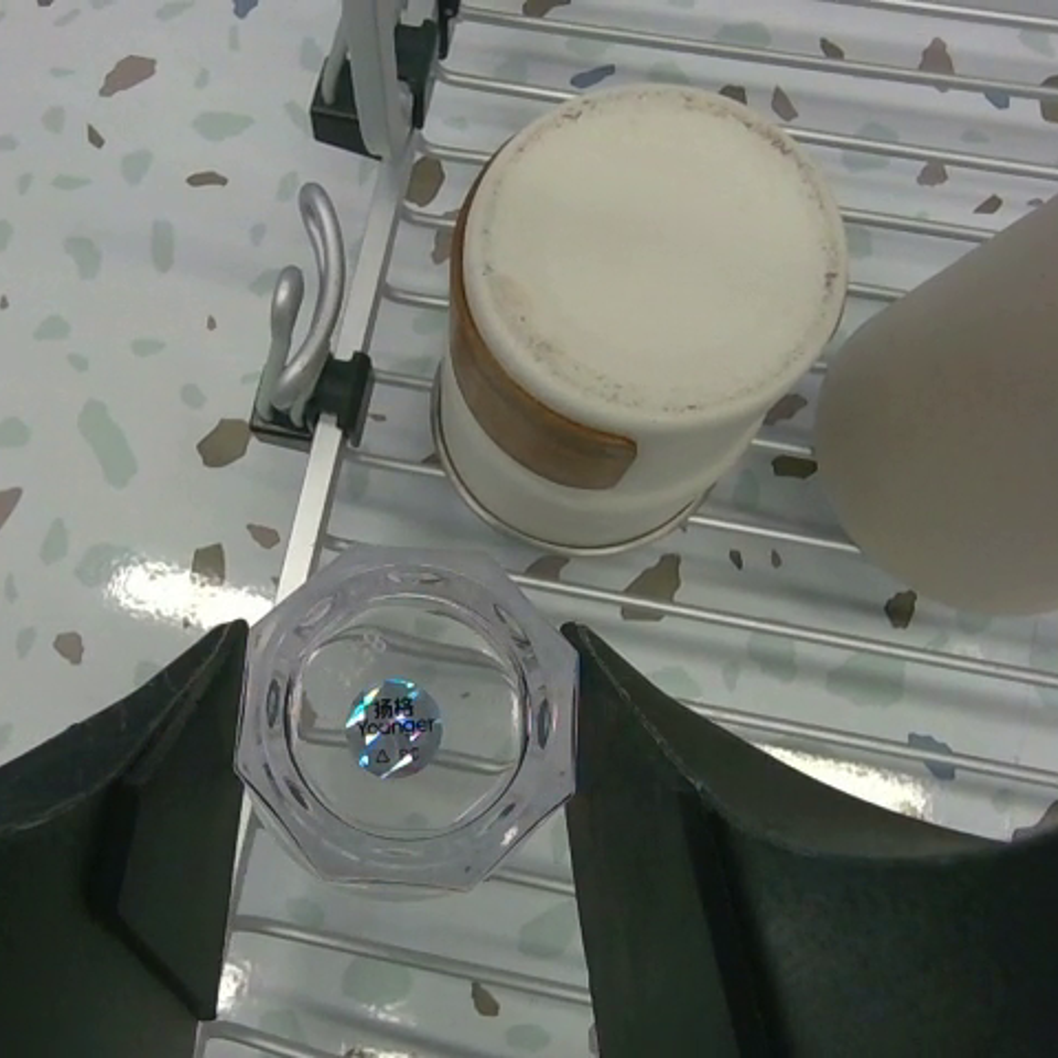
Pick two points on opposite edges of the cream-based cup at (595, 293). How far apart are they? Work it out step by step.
Physical size ~ 6.3 cm
Edges: (469, 195), (759, 422)
Size in the image = sqrt((759 - 469)**2 + (422 - 195)**2) = 368 px
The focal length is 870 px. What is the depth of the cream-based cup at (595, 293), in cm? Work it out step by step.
Depth = focal length * physical size / size in the image = 870 * 6.3 / 368 = 14.9 cm
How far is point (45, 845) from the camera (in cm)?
6.6
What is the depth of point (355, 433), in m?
0.209
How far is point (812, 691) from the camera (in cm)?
25.3
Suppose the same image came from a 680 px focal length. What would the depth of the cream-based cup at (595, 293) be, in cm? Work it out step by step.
Depth = focal length * physical size / size in the image = 680 * 6.3 / 368 = 11.6 cm
